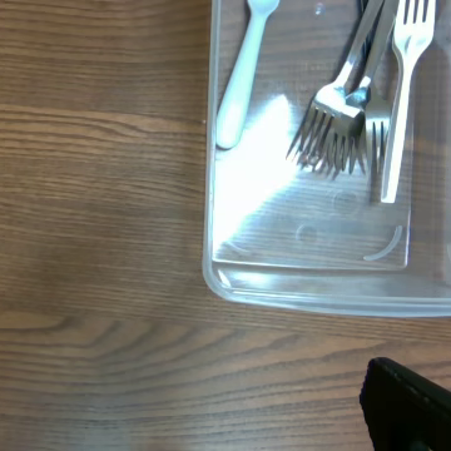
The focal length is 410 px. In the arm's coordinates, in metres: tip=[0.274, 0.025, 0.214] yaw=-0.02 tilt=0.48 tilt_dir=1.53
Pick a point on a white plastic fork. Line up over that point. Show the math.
White plastic fork: pixel (414, 29)
Where the gripper would land: (162, 276)
Error right in the picture ~ 0.192 m
Error up in the picture ~ 0.194 m
Picture right, in the arm's axes = (cos(yaw), sin(yaw)) = (cos(-0.02), sin(-0.02)) = (1.000, -0.020)
Picture up, in the arm's axes = (-sin(yaw), cos(yaw)) = (0.020, 1.000)
Move = error right * picture right + error up * picture up = 0.192 * (1.000, -0.020) + 0.194 * (0.020, 1.000) = (0.196, 0.190) m
Target = tip + move = (0.274, 0.025) + (0.196, 0.190) = (0.470, 0.215) m
Length of the move = sqrt(0.196**2 + 0.190**2) = 0.273 m
Lined up already (within 0.02 m)? 0.273 >= 0.02, so no
